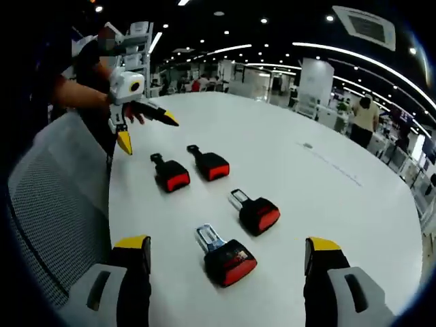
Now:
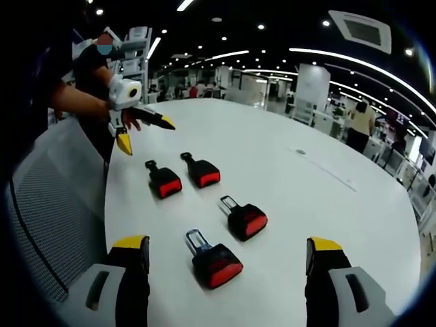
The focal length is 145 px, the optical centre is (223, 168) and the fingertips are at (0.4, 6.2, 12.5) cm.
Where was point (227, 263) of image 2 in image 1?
[241, 260]
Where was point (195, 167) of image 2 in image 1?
[203, 160]
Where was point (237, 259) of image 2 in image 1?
[251, 255]
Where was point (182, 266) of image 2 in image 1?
[193, 263]
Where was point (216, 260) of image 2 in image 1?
[229, 256]
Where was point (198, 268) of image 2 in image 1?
[210, 266]
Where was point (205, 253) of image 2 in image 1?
[217, 250]
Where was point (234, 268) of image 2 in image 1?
[248, 264]
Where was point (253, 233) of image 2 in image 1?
[266, 227]
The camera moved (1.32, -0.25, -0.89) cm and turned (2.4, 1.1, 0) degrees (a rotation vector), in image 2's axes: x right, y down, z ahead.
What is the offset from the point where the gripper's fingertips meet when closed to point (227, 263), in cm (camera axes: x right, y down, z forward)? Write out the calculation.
Same point in image 1: (241, 260)
Lens distortion: too large to triangulate
Depth ≈ 14.1 cm
Right of the camera ≈ 0.5 cm
Down from the camera ≈ 11.0 cm
Offset = (right, down, depth) − fingertips = (0.5, 11.0, 14.1) − (0.4, 6.2, 12.5) = (0.1, 4.8, 1.6) cm
Between the fingers? no
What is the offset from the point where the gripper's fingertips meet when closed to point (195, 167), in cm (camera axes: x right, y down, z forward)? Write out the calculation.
Same point in image 1: (203, 160)
Lens distortion: small
With the camera's turn undone = (203, 160) rotated by (-2.4, -1.1, 0) degrees = (200, 166)
Parallax in x = 200 − 195 = 5 px, too small to triangulate
Depth ≈ 29.8 cm
Right of the camera = (x − centre x) × depth ÷ focal length = (195 − 223) × 29.8 ÷ 145 = -5.8 cm
Down from the camera = (y − centre y) × depth ÷ focal length = (167 − 168) × 29.8 ÷ 145 = -0.2 cm
Offset = (right, down, depth) − fingertips = (-5.8, -0.2, 29.8) − (0.4, 6.2, 12.5) = (-6.2, -6.4, 17.3) cm
Between the fingers? no
